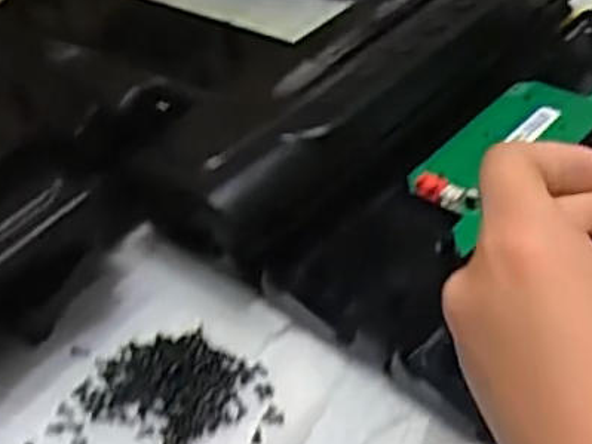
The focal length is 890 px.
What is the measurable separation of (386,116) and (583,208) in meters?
0.12

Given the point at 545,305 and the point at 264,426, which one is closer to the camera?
the point at 545,305

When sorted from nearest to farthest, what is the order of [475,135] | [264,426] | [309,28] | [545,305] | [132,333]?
[545,305] < [264,426] < [132,333] < [475,135] < [309,28]

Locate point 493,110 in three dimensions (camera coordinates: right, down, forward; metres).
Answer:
(0.090, -0.051, 0.397)

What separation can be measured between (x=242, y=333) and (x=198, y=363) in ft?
0.07

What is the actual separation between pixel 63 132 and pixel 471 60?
0.563ft

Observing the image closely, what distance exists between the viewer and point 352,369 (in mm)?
319

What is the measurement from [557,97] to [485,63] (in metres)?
0.04

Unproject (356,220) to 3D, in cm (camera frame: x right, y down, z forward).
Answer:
(2.5, -0.1, 36.1)

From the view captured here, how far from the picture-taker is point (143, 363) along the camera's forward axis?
0.34m

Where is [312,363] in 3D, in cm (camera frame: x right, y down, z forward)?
(0.6, 5.1, 32.5)

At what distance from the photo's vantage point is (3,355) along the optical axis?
0.35 m

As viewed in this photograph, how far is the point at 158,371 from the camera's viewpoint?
0.33 m

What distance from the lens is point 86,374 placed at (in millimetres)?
338

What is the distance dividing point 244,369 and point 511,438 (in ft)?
0.43

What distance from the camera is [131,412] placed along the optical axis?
0.32 m

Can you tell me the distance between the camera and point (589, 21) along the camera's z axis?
0.45 meters

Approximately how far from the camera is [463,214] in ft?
1.16

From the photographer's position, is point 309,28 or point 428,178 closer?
point 428,178

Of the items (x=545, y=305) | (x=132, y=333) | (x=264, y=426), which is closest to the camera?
(x=545, y=305)

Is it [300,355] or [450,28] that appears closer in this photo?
[300,355]

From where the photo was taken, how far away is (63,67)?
1.225ft

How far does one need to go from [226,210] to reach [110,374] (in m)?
0.07
